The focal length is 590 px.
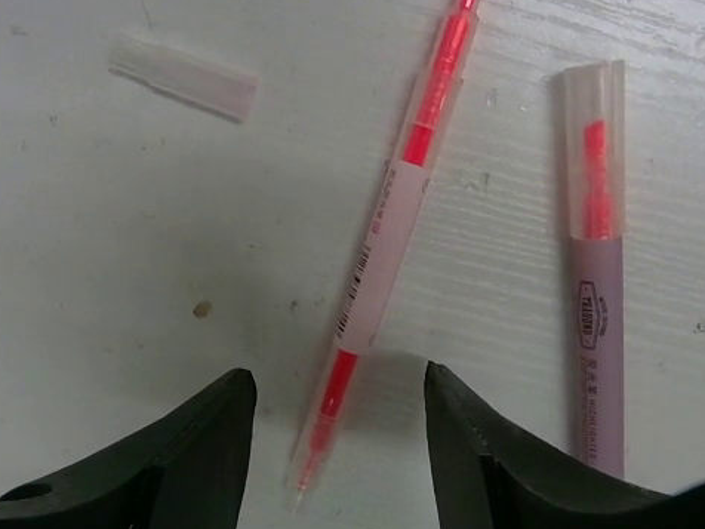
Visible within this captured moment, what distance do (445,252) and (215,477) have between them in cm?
7.6

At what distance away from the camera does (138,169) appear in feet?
0.483

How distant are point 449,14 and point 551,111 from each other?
3.2 centimetres

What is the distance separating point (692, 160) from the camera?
0.138 metres

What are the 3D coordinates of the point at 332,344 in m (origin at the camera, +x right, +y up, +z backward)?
(-0.005, -0.021, -0.154)

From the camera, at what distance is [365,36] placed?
0.137 metres

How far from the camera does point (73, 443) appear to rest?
0.544 ft

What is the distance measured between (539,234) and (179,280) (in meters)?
0.092

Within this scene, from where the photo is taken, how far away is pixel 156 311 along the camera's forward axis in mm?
155

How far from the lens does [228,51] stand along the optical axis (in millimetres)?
140

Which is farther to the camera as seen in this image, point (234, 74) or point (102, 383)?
point (102, 383)

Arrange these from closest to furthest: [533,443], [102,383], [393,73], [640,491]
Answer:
1. [640,491]
2. [533,443]
3. [393,73]
4. [102,383]

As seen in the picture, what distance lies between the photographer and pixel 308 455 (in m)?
0.162

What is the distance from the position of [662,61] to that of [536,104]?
2.9 cm

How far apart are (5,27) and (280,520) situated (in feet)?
0.482

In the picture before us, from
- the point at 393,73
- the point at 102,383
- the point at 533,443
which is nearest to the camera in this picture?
the point at 533,443

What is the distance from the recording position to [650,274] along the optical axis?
5.69 inches

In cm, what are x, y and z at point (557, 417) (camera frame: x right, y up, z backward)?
(5.5, -4.1, -15.4)

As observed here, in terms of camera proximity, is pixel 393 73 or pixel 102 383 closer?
pixel 393 73

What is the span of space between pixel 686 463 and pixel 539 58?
114mm

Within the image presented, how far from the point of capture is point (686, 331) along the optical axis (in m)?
0.147

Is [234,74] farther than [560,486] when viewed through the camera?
Yes

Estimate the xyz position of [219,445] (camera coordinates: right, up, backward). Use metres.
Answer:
(-0.025, -0.034, -0.109)
